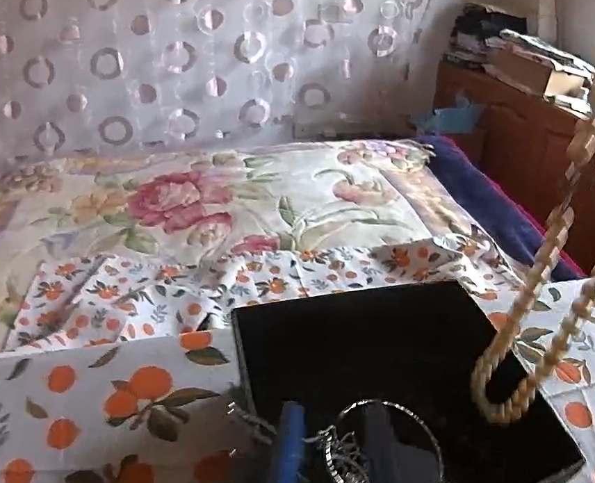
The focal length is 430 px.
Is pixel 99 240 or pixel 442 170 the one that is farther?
pixel 442 170

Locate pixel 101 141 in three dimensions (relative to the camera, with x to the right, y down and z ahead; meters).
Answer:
(-0.914, -0.491, 1.816)

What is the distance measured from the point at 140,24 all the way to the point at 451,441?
192.0cm

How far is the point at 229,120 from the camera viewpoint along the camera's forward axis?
1951 millimetres

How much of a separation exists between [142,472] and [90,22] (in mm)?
1909

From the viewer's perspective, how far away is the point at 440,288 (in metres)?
0.22

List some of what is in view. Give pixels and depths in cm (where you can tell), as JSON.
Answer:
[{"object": "black square box", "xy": [370, 336], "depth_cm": 22.2}, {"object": "silver filigree bangle", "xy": [356, 461]}]

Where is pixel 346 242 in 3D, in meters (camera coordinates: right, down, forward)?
(0.099, 0.002, 0.863)

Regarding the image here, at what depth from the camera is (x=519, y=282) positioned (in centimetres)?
72.8

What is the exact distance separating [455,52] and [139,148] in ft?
5.30

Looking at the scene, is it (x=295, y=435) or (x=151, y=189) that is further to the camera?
(x=151, y=189)

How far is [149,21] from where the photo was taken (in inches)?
63.03

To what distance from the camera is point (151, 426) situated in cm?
20.6

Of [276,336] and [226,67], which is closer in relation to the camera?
[276,336]

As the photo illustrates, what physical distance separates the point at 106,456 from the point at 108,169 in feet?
3.70

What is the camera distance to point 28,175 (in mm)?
1079

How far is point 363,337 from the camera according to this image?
22.1 centimetres

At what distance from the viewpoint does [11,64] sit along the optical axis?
148.8 centimetres
